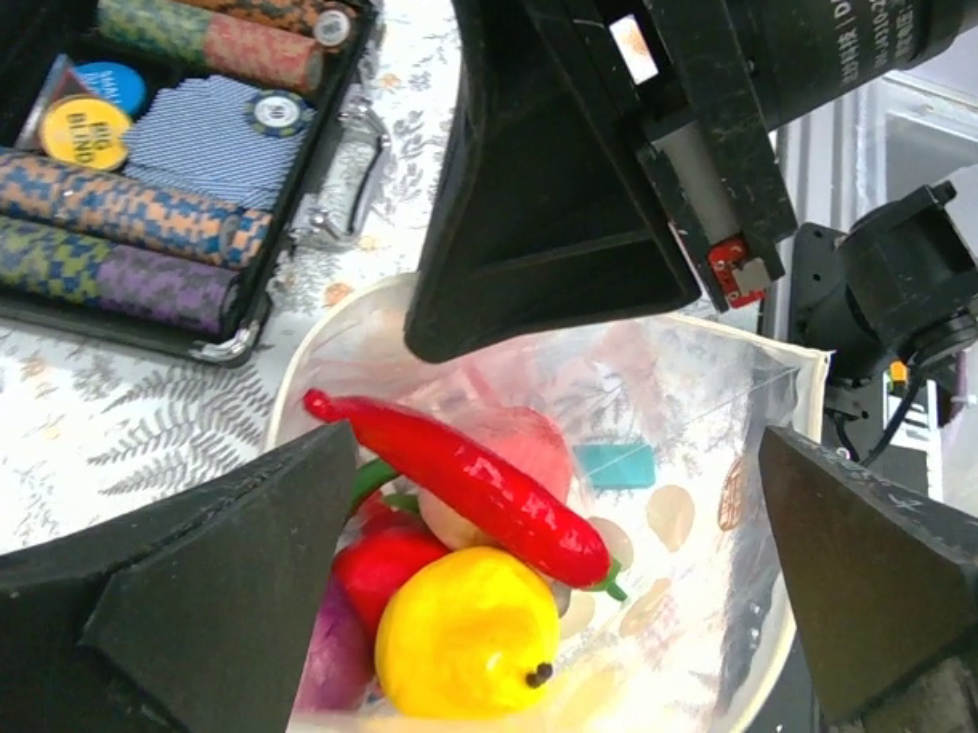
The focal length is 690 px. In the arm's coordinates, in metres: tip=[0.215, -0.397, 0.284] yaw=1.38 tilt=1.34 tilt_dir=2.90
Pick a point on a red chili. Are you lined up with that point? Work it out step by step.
Red chili: pixel (476, 480)
Going straight down, the gripper lands at: (492, 561)
Offset right in the image ≈ -0.009 m
Offset up in the image ≈ 0.026 m
Image right, in the arm's axes = (cos(yaw), sin(yaw)) = (cos(1.38), sin(1.38)) = (0.190, 0.982)
Image up, in the arm's axes = (-sin(yaw), cos(yaw)) = (-0.982, 0.190)
Move = offset right · image right + offset up · image up = -0.009 · (0.190, 0.982) + 0.026 · (-0.982, 0.190) = (-0.027, -0.004) m
Goal = tip + move = (0.215, -0.397) + (-0.027, -0.004) = (0.188, -0.401) m
Length of the move = √((-0.027)² + (-0.004)²) = 0.027 m
Lined up (within 0.02 m)? 0.027 ≥ 0.02, so no
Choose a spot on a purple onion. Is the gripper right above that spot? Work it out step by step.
Purple onion: pixel (339, 666)
Going straight down, the gripper lands at: (492, 561)
Offset right in the image ≈ -0.056 m
Offset up in the image ≈ -0.038 m
Image right, in the arm's axes = (cos(yaw), sin(yaw)) = (cos(1.38), sin(1.38)) = (0.190, 0.982)
Image up, in the arm's axes = (-sin(yaw), cos(yaw)) = (-0.982, 0.190)
Move = offset right · image right + offset up · image up = -0.056 · (0.190, 0.982) + (-0.038) · (-0.982, 0.190) = (0.027, -0.062) m
Goal = tip + move = (0.215, -0.397) + (0.027, -0.062) = (0.242, -0.459) m
Length of the move = √(0.027² + (-0.062)²) = 0.068 m
Lined up (within 0.02 m)? 0.068 ≥ 0.02, so no
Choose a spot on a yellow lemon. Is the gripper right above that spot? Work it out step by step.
Yellow lemon: pixel (467, 639)
Going straight down, the gripper lands at: (492, 561)
Offset right in the image ≈ -0.009 m
Offset up in the image ≈ -0.029 m
Image right, in the arm's axes = (cos(yaw), sin(yaw)) = (cos(1.38), sin(1.38)) = (0.190, 0.982)
Image up, in the arm's axes = (-sin(yaw), cos(yaw)) = (-0.982, 0.190)
Move = offset right · image right + offset up · image up = -0.009 · (0.190, 0.982) + (-0.029) · (-0.982, 0.190) = (0.027, -0.014) m
Goal = tip + move = (0.215, -0.397) + (0.027, -0.014) = (0.242, -0.411) m
Length of the move = √(0.027² + (-0.014)²) = 0.030 m
Lined up (within 0.02 m)? 0.030 ≥ 0.02, so no
